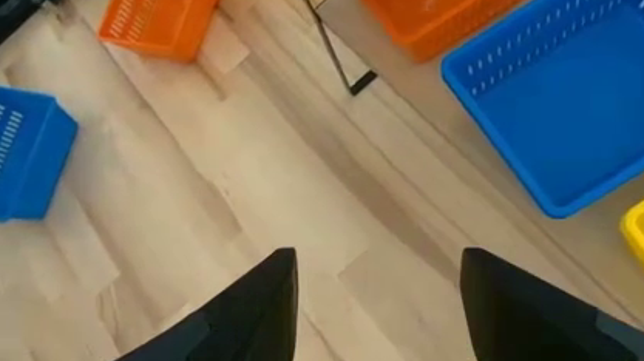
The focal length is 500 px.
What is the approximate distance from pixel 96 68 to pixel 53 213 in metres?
0.195

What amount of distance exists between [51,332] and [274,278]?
58.7 cm

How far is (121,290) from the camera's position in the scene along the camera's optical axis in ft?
1.841

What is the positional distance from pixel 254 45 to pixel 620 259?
0.452 m

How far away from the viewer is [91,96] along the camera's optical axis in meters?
0.653

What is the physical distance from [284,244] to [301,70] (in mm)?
199

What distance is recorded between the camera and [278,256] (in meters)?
0.101

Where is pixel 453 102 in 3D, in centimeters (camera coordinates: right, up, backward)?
(9.4, 5.5, -35.6)

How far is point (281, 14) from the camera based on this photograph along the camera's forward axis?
1.985ft

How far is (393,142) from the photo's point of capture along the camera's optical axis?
0.521 meters

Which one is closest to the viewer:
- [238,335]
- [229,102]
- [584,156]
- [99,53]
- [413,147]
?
[238,335]

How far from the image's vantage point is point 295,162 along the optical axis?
545 millimetres

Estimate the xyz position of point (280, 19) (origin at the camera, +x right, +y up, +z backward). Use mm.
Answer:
(-49, 193, -604)

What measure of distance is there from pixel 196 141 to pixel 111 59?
0.608 ft

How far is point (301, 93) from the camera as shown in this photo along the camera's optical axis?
567 mm

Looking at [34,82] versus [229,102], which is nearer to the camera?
[229,102]

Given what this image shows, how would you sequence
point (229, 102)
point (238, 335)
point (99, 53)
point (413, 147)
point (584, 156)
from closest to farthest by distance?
point (238, 335), point (584, 156), point (413, 147), point (229, 102), point (99, 53)

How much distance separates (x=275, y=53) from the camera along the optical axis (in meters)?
0.591

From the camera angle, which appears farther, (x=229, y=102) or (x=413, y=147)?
(x=229, y=102)

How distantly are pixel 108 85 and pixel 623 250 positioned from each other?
59.7 cm

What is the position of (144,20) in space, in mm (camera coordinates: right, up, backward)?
(-230, 207, -659)

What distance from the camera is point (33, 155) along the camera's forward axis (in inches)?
22.82

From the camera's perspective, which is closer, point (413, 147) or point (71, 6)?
point (413, 147)
